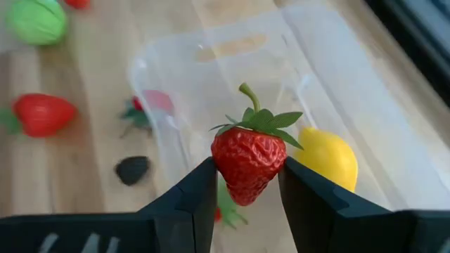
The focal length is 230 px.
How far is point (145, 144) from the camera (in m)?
0.206
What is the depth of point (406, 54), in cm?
23.3
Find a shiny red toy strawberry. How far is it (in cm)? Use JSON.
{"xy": [247, 147], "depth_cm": 8.6}
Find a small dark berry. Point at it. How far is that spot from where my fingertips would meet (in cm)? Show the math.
Where the fingertips would meet: at (250, 166), depth: about 10.9 cm
Small dark berry: at (133, 166), depth: about 18.0 cm
Ahead = object depth - fingertip depth = 18.0 - 10.9 = 7.1 cm
Right of the fingertips: about -8.5 cm
Down from the fingertips: about 1.2 cm
Straight-line distance = sqrt(ahead^2 + right^2 + down^2) = sqrt(7.1^2 + (-8.5)^2 + 1.2^2) = 11.1 cm
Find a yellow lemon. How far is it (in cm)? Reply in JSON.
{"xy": [327, 155], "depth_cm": 16.0}
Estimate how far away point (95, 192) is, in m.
0.192
